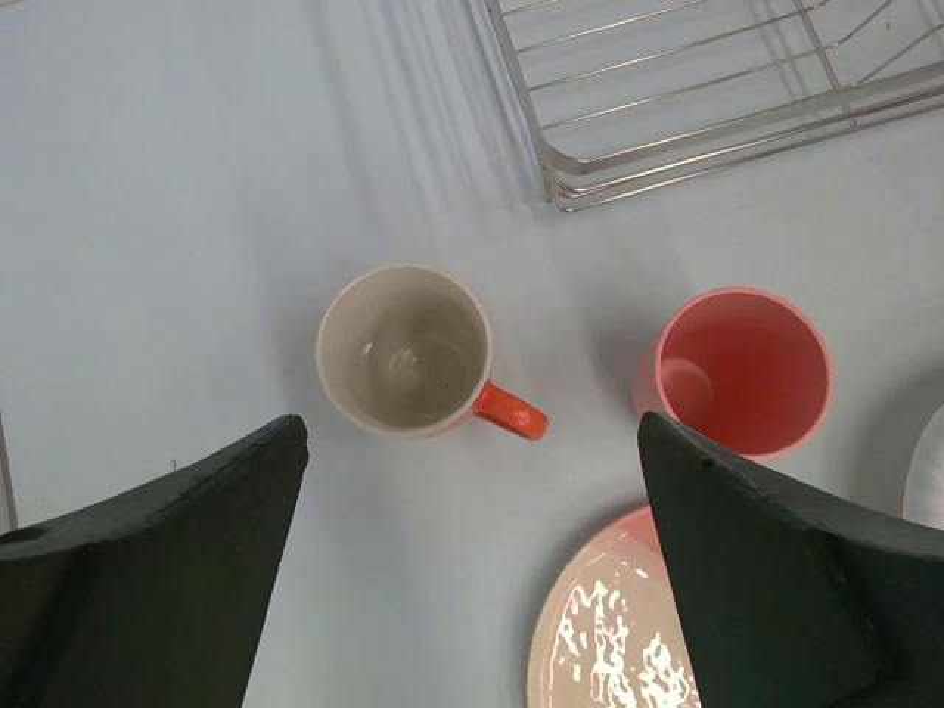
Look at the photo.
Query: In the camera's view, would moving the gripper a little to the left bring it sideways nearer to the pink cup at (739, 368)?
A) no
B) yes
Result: A)
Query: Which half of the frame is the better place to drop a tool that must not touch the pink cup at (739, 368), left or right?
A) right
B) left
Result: B)
